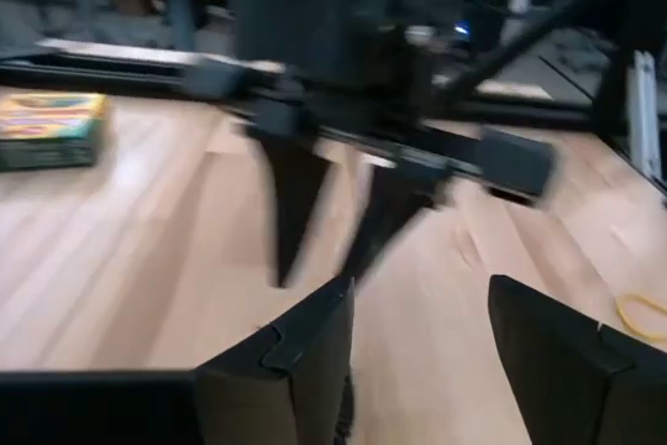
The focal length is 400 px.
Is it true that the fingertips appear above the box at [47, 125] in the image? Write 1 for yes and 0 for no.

0.

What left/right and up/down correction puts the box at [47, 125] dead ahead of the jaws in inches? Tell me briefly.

You'd go 11.4 in to the left and 0.9 in up.

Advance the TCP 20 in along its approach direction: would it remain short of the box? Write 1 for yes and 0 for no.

0

